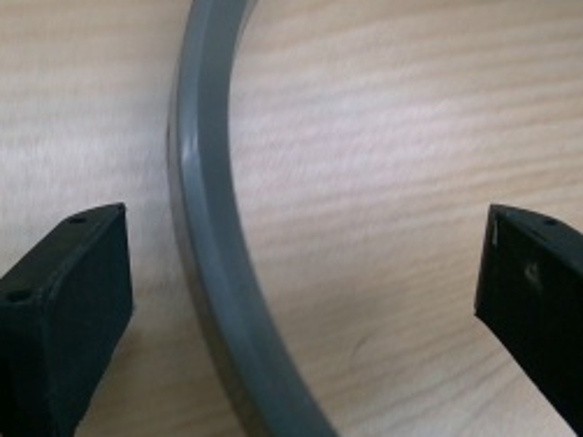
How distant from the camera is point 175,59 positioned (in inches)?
5.15

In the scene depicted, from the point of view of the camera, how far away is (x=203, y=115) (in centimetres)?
9.6

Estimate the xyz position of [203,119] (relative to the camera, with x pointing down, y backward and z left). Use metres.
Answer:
(-0.019, -0.095, 0.017)

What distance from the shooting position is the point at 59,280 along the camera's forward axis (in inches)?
2.58

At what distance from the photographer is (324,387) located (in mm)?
115

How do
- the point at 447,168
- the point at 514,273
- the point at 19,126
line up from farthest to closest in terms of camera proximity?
the point at 447,168, the point at 19,126, the point at 514,273

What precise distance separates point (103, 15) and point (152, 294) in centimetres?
7.5

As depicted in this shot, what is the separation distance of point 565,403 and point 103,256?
7.4 cm

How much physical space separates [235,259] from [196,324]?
0.029 m

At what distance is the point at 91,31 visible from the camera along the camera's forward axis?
0.127m

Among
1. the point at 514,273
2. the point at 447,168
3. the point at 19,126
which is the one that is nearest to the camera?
the point at 514,273

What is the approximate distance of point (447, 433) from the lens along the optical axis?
0.391 ft

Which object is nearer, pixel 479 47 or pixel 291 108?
pixel 291 108

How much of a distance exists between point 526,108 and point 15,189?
143 millimetres

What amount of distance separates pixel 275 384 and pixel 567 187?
0.109 meters

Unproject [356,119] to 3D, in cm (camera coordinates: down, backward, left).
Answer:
(-2.7, -13.9, -1.7)

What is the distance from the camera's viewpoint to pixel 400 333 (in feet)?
0.406

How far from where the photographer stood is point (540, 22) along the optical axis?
167 mm

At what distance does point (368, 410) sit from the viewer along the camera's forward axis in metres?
0.116

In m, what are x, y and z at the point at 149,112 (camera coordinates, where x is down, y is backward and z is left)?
(-0.027, -0.125, 0.036)

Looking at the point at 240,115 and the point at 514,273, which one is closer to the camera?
the point at 514,273

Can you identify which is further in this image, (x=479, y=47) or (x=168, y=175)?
(x=479, y=47)

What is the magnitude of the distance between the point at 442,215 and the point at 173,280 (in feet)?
0.237
